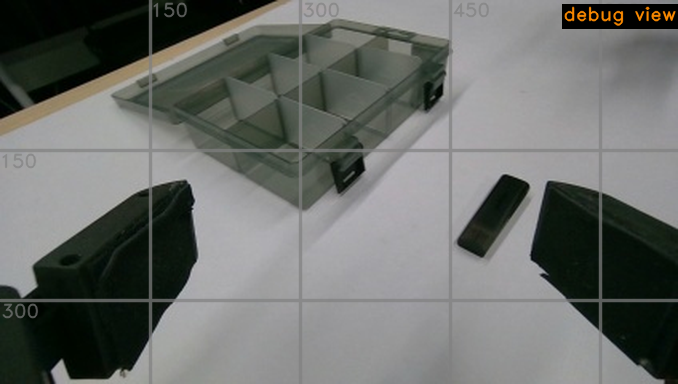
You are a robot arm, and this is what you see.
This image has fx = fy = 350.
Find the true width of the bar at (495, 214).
1.7 cm
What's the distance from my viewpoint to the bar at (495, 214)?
20.0 cm
